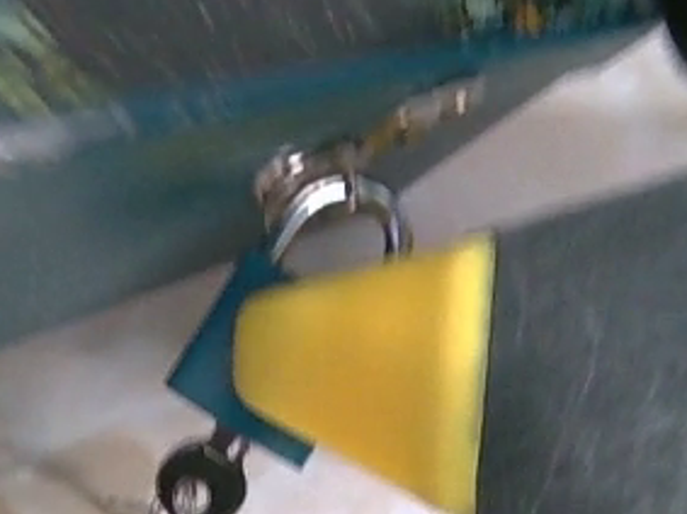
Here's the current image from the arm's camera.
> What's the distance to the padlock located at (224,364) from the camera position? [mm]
135 millimeters
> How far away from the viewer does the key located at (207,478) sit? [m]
0.133 meters
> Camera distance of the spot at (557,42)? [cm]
14.7 centimeters
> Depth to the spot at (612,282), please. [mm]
117 millimeters
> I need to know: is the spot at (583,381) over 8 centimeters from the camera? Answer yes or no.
Yes
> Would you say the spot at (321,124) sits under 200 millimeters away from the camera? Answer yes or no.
Yes
